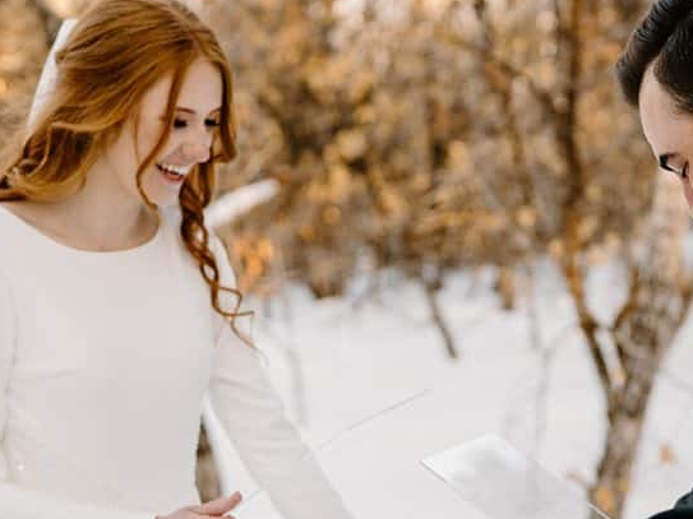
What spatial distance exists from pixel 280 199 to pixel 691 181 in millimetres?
7815

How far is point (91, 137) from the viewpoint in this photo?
212 cm

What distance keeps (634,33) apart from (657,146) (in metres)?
0.15

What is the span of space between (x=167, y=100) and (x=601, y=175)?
563cm

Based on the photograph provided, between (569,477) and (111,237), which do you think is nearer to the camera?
(111,237)

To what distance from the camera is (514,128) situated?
4.88 metres

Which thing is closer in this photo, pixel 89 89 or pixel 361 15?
pixel 89 89

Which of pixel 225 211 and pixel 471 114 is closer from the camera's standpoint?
pixel 225 211

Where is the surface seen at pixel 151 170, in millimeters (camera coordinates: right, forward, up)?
(-326, 2130, 149)

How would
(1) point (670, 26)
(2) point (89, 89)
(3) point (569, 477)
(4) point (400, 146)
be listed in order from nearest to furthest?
(1) point (670, 26) < (2) point (89, 89) < (3) point (569, 477) < (4) point (400, 146)

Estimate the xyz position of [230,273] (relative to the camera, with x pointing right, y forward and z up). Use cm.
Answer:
(-21, 230, -3)

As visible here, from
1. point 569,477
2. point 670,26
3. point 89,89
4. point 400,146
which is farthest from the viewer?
point 400,146

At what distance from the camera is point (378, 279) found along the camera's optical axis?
31.0 ft

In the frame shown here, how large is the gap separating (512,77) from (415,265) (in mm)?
4247

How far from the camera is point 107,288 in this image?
81.7 inches

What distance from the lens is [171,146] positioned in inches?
83.3

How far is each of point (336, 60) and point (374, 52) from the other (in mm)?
316

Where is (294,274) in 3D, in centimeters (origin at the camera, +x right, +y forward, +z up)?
(-38, 905, -11)

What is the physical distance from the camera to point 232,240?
24.6 feet

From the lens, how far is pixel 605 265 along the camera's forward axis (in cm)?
888

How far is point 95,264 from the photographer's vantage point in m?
2.09

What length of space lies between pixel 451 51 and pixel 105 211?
6335mm

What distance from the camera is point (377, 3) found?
8.20 metres
